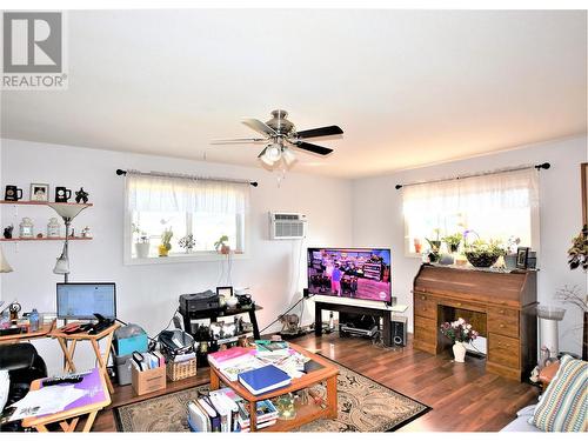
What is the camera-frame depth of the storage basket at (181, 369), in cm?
308.0
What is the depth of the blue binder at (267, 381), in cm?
210.5
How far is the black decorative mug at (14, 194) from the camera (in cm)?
288.9
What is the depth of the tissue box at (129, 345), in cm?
304.9
